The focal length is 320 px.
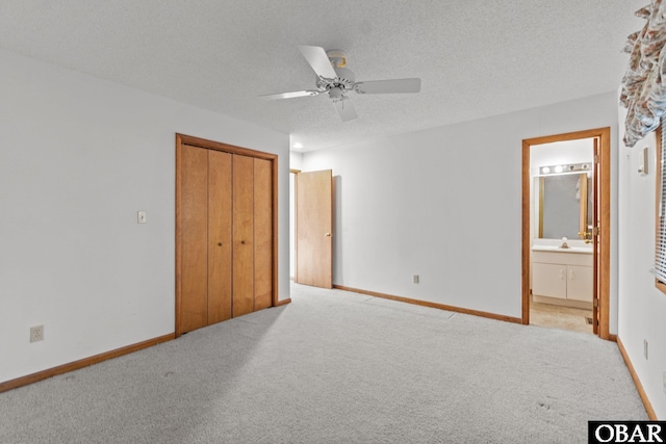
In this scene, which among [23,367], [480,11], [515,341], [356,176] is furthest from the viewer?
[356,176]

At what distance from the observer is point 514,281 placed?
3.64 m

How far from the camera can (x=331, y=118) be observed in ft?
12.5

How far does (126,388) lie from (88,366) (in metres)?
0.61

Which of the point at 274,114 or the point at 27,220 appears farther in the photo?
the point at 274,114

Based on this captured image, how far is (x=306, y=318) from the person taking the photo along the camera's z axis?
382 cm

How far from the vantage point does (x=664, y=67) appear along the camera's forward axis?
4.20 ft

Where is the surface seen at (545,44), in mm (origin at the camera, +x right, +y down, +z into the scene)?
(1432, -1197, 2182)

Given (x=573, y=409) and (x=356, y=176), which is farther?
(x=356, y=176)

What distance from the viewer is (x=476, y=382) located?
7.64 feet

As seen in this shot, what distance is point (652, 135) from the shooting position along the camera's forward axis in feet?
6.26

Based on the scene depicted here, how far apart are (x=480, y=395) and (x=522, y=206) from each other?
226 cm

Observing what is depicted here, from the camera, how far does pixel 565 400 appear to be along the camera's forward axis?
208 centimetres

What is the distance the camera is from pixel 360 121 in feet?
13.1

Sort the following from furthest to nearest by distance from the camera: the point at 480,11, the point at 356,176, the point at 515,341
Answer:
the point at 356,176
the point at 515,341
the point at 480,11

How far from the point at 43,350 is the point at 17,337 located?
7.8 inches

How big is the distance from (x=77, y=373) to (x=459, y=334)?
3.34 metres

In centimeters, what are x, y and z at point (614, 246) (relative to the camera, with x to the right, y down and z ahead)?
(267, 24, 307)

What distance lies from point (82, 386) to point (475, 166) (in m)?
4.28

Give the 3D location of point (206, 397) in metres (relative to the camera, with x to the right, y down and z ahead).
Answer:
(-0.83, 1.16, 2.13)

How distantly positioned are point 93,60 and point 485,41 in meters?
2.81

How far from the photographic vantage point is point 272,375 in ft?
7.97
